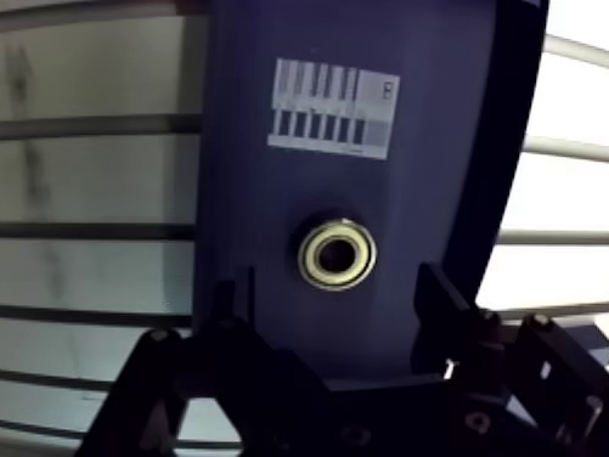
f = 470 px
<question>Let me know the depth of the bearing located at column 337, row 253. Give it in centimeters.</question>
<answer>Approximately 20.6 centimeters.</answer>
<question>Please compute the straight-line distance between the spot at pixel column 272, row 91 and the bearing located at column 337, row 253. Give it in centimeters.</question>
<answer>Approximately 7.5 centimeters.</answer>
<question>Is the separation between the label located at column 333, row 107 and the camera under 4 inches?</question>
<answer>No.</answer>
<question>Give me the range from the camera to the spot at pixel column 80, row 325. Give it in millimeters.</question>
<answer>Approximately 221 millimeters.</answer>
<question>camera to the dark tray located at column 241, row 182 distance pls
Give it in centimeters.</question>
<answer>Approximately 19.1 centimeters.</answer>
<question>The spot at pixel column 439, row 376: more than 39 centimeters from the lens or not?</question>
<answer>No.</answer>
